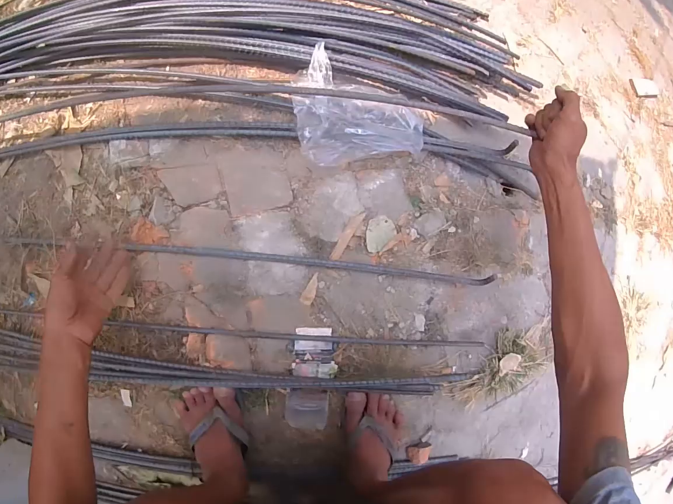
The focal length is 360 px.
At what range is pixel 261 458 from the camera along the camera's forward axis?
22.04 inches

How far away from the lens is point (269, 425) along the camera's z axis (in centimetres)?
56.0

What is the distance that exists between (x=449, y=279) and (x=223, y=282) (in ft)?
1.208

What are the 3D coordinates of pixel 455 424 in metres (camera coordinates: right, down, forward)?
(0.238, 0.328, 0.615)

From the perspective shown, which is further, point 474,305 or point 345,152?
point 474,305

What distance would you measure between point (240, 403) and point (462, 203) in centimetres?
50.0

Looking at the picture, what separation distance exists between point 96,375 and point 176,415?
6.29 inches

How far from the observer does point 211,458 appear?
45.8cm

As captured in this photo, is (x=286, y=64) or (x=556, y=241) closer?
(x=556, y=241)

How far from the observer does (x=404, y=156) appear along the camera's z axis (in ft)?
1.859

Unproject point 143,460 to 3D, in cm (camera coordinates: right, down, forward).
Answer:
(-35.7, 37.9, 51.2)

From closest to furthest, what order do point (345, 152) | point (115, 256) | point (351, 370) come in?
1. point (115, 256)
2. point (345, 152)
3. point (351, 370)

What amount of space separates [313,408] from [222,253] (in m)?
0.296

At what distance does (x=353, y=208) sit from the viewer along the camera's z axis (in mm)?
550

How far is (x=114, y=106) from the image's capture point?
0.492 meters

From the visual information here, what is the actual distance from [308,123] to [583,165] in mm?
574

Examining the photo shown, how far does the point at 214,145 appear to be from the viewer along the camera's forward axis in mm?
525

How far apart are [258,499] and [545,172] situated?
28.07 inches

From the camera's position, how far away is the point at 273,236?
53.8cm

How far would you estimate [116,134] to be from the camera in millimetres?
487

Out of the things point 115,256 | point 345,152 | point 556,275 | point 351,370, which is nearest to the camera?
point 556,275

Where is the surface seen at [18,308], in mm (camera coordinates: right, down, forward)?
(-587, 83, 466)

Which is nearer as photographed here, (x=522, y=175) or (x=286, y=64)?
(x=286, y=64)
